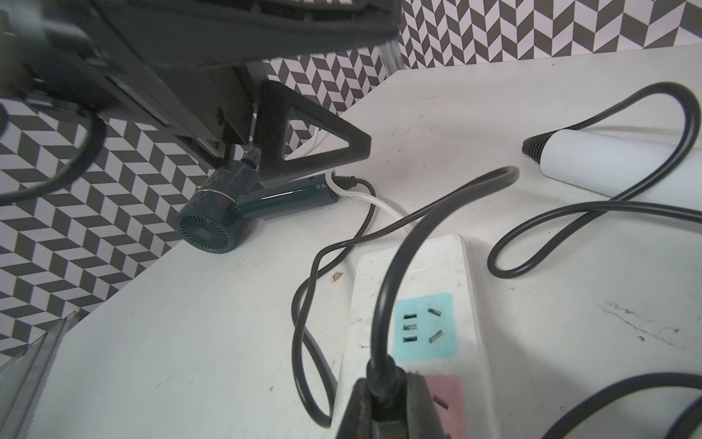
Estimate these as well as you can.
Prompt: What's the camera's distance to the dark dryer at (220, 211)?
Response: Depth: 33.2cm.

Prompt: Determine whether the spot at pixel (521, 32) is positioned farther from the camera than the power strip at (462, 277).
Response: Yes.

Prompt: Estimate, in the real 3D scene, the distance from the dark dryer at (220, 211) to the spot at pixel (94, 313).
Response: I'd say 26.7cm.

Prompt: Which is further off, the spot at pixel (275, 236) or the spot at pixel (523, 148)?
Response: My answer is the spot at pixel (275, 236).

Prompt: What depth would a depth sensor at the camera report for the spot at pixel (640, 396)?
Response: The depth is 10.2cm.

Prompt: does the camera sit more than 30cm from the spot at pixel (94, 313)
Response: Yes.

